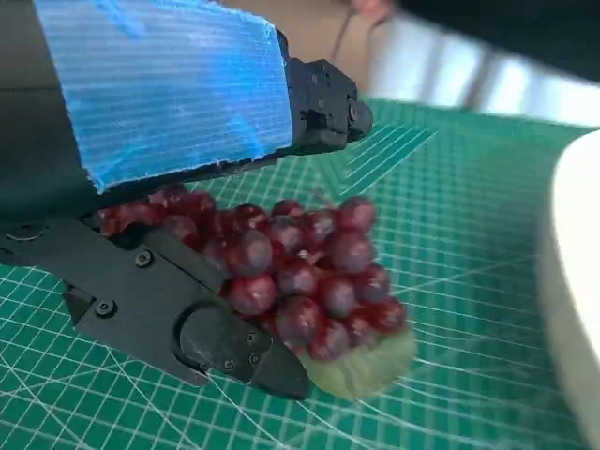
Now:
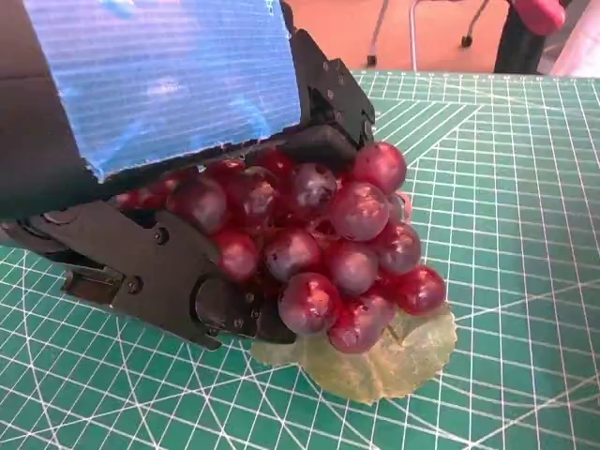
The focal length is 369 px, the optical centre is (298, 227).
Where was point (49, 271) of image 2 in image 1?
hidden
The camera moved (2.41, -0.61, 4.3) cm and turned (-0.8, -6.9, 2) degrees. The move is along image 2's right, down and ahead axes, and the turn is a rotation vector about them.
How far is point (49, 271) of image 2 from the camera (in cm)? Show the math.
Same point in image 1: hidden, so can't triangulate
Estimated depth ≈ 18.0 cm
